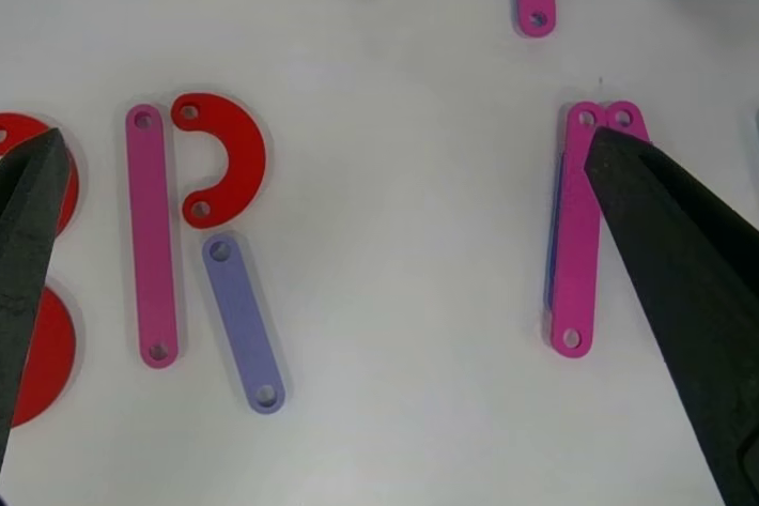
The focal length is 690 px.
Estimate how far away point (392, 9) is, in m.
0.377
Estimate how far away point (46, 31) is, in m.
0.363
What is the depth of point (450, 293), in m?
0.343
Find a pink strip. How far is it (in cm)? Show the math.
Position in the image: (152, 239)
Opposite edges: (143, 104), (160, 367)
Size in the image = √((160 − 143)² + (367 − 104)²) = 264 px
Physical size ≈ 13.0 cm
Distance from the camera = focal length × physical size ÷ size in the image = 690 × 13.0 ÷ 264 = 34.0 cm
